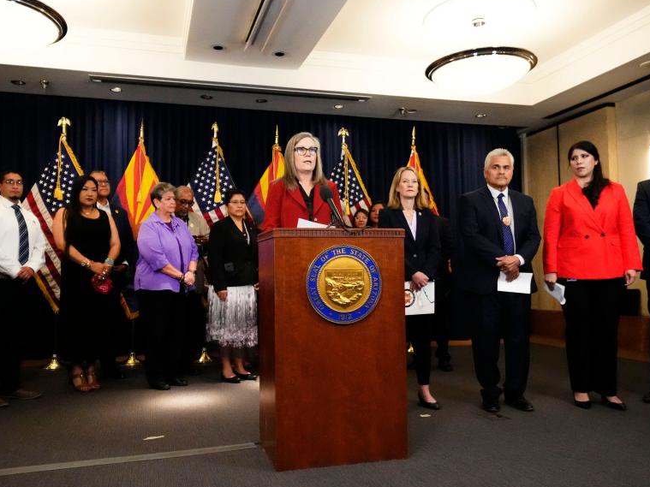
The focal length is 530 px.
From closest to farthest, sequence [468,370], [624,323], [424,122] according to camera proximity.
[468,370] < [624,323] < [424,122]

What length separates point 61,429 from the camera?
289 cm

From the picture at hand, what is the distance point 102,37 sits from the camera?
5.34 metres

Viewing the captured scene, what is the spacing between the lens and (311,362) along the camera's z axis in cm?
216

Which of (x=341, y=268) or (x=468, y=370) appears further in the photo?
(x=468, y=370)

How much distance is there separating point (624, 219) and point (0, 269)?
4047 millimetres

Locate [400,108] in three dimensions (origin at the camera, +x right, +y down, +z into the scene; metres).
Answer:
(0.96, -1.72, 6.76)

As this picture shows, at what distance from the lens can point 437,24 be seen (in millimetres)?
5224

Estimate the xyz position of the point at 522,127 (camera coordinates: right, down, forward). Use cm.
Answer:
(290, -169, 782)

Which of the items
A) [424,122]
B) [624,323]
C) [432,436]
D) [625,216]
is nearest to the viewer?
[432,436]

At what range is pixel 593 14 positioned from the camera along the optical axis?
5.25 m

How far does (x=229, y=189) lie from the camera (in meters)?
6.32

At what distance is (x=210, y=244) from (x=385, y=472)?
2.66 meters

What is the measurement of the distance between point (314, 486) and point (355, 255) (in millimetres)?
922

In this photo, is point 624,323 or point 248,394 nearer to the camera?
point 248,394

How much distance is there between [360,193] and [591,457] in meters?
4.90

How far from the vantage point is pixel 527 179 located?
7.97 m

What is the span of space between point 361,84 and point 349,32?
73 centimetres

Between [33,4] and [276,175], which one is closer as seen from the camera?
[33,4]

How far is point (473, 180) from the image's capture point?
25.0ft

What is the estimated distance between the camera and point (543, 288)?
761 cm

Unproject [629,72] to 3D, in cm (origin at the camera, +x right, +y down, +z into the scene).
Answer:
(320, -180, 565)

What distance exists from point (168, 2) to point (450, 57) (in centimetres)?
267
